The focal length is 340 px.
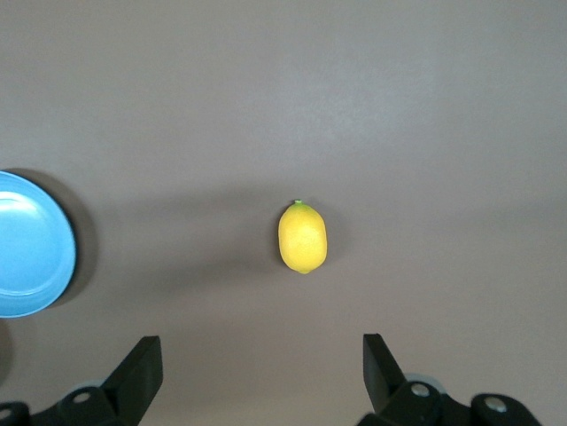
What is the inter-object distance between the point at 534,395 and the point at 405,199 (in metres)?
0.366

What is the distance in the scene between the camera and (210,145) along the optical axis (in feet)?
1.458

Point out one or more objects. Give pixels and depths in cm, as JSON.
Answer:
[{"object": "yellow lemon", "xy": [302, 237], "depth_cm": 41.5}, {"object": "blue plate", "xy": [27, 244], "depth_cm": 46.3}]

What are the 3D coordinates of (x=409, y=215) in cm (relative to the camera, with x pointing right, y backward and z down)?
(16.7, -46.1, 0.1)

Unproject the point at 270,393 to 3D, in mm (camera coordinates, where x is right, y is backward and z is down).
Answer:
(-23, -512, 269)

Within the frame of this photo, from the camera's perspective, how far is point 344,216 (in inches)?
18.19

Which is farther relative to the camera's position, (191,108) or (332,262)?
(332,262)

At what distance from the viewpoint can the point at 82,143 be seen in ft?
1.458

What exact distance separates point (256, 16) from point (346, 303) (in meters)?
0.394

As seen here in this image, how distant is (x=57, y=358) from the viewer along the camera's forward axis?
503 mm

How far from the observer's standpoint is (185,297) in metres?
0.485

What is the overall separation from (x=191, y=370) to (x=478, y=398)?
1.591ft

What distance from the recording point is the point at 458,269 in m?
0.475

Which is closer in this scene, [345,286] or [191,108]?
[191,108]

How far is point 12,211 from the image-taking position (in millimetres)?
456

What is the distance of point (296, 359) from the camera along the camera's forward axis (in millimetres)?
502

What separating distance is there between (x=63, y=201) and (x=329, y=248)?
0.365 m

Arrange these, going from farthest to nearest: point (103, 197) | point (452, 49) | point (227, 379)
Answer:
1. point (227, 379)
2. point (103, 197)
3. point (452, 49)
